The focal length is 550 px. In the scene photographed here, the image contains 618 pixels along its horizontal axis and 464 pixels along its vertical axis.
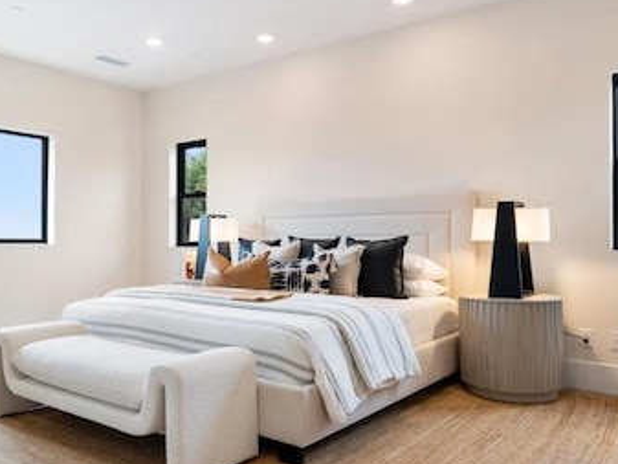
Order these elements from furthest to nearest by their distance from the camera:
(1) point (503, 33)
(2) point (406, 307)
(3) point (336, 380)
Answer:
1. (1) point (503, 33)
2. (2) point (406, 307)
3. (3) point (336, 380)

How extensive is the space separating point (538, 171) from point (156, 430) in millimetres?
3130

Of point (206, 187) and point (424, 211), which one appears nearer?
point (424, 211)

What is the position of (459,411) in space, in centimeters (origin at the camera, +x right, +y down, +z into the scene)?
(88, 107, 340)

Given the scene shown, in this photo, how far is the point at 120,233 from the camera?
6143 mm

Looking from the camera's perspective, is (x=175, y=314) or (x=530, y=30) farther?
(x=530, y=30)

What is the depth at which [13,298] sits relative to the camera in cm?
508

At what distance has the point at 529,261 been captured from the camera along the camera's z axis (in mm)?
4041

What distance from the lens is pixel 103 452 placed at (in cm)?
257

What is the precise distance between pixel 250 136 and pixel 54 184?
209 cm

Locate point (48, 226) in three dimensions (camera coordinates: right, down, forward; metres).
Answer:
(-2.71, -0.06, 5.44)

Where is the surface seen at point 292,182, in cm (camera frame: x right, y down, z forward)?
(-18, -47, 523)

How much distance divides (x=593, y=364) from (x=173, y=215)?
4.30 m

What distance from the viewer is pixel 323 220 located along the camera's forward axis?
4.86 metres

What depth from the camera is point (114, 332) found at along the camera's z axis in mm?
3215

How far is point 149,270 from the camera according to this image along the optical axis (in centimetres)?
636

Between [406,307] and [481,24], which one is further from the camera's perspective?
[481,24]

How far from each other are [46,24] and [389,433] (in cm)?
398

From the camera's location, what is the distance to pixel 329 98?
5002 millimetres

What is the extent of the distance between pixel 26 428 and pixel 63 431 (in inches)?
8.9

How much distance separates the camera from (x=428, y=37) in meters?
4.51

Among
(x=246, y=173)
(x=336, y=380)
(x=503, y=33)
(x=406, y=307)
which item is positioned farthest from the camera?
(x=246, y=173)

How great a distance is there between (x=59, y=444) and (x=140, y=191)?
13.5 ft
